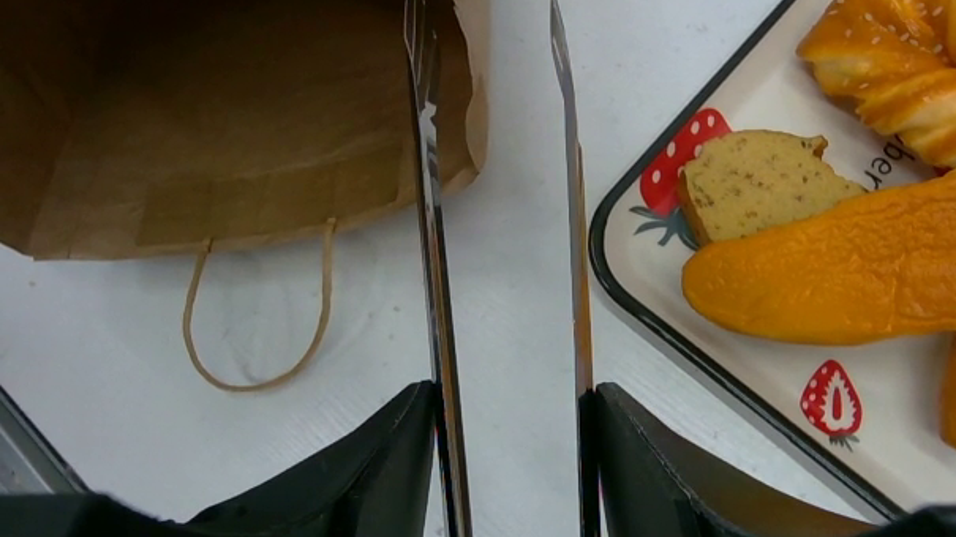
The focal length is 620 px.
### What horizontal direction, left or right, takes the paper bag at (206, 75) to the white strawberry-print tray at (858, 406) in this picture?
Right.

### Is the orange fake bread loaf at (910, 259) at a smaller or larger distance from the camera than the paper bag at (206, 75)? Say closer or farther.
Closer.

### Which side of the jaws is the orange fake bread loaf at (910, 259) on in the picture, left or right?
Right.

### Ignoring left and right, is the orange fake bread loaf at (910, 259) up or down from the white strawberry-print tray at (858, 406) in the picture?
Up.

### Can you tell me whether moving the gripper 0.1 m forward would leave its fingertips short of the white strawberry-print tray at (858, 406)? Reply YES or NO.
NO.

### If the robot picked up the paper bag at (206, 75) and carried it over to the orange fake bread loaf at (910, 259), would it move up or down in the image?
Down.

